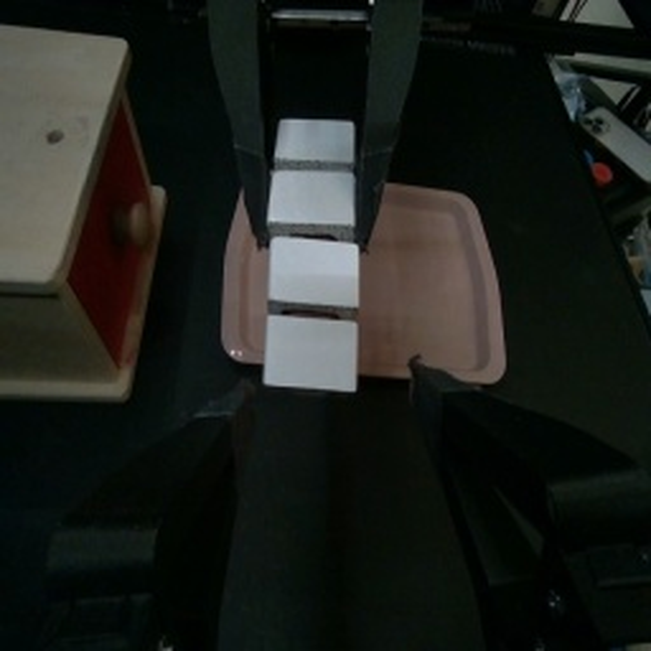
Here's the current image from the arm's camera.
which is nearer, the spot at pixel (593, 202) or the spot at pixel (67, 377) The spot at pixel (67, 377)
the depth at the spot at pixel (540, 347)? 12.1 inches
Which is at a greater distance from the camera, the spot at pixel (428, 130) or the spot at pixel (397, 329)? The spot at pixel (428, 130)
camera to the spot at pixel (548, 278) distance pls 13.1 inches
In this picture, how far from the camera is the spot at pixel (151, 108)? 14.6 inches
